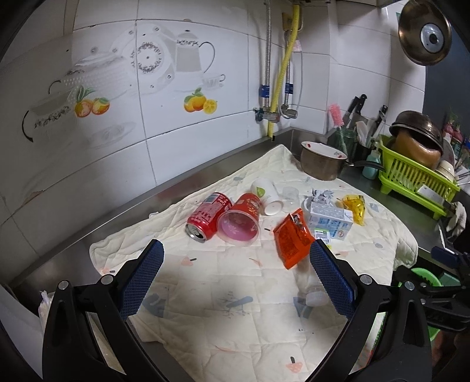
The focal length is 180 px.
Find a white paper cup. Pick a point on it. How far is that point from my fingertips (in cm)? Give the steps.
Where the fingertips would meet: pixel (236, 237), depth ~ 13.1 cm
White paper cup: pixel (263, 187), depth ~ 46.4 cm
Forward = object depth - fingertip depth = 46.4 - 13.1 = 33.3 cm
Right of the fingertips ~ 7.0 cm
Down from the fingertips ~ -4.1 cm
Straight-line distance = sqrt(forward**2 + right**2 + down**2) = sqrt(33.3**2 + 7.0**2 + (-4.1)**2) = 34.3 cm
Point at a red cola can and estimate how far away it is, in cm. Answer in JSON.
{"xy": [201, 226], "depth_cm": 35.5}
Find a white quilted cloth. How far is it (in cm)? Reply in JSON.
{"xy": [226, 308], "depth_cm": 26.3}
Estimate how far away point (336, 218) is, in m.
0.354
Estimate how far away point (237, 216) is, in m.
0.412
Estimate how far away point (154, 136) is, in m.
0.330
